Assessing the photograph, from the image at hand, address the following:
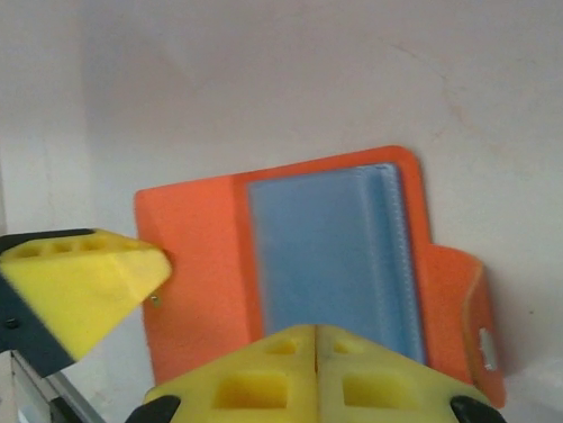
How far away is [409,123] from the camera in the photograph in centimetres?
12.7

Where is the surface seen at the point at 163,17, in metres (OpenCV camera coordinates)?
(-0.060, -0.099, 0.225)

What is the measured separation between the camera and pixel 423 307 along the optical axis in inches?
5.00

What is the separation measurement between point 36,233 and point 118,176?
0.096m

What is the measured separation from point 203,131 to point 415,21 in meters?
0.117

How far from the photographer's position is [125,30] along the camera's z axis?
258mm

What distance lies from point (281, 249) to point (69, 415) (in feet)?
1.259

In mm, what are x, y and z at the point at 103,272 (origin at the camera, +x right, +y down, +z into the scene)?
(-74, 25, 189)

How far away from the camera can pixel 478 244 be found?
116mm

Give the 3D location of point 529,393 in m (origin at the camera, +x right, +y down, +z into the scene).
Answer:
(0.064, 0.047, 0.112)

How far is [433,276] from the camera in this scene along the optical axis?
4.91 inches

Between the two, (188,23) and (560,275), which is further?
(188,23)

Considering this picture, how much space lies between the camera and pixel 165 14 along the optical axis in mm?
222

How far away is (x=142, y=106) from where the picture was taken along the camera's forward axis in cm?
25.4

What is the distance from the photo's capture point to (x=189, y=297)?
8.06 inches

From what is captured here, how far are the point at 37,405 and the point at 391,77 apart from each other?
581mm

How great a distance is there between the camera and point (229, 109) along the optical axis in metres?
0.192

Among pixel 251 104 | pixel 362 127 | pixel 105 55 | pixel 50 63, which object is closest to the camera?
pixel 362 127

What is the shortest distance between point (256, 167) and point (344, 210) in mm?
56

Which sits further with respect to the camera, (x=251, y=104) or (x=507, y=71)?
(x=251, y=104)

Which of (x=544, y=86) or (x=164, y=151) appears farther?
(x=164, y=151)

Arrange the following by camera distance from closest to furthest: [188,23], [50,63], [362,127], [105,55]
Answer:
[362,127], [188,23], [105,55], [50,63]

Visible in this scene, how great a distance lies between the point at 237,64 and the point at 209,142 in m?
0.040
